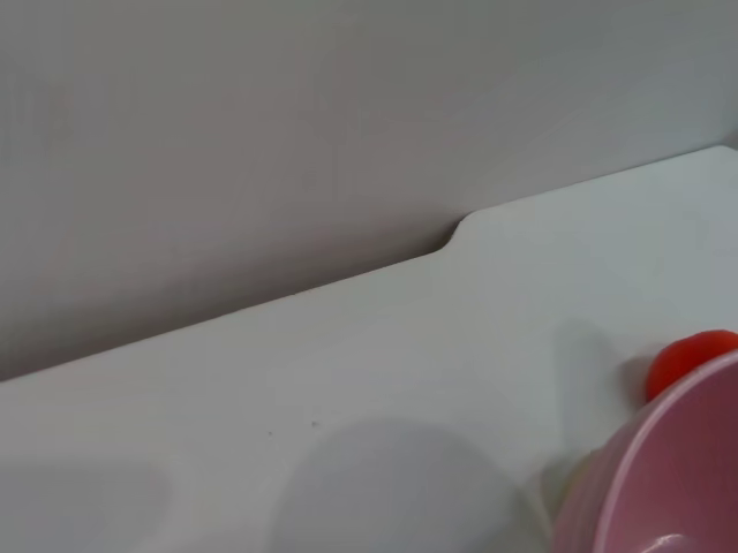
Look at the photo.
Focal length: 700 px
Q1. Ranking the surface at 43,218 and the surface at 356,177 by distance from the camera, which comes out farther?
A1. surface at 356,177

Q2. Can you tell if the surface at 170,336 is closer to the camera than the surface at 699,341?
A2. Yep.

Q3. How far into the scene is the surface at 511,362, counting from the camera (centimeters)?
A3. 43.6

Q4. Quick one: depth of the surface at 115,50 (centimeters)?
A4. 25.6

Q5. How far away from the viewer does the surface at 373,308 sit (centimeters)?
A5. 43.2

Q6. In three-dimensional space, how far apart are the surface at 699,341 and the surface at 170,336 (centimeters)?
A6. 31.5

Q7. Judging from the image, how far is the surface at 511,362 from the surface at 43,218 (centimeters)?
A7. 27.6

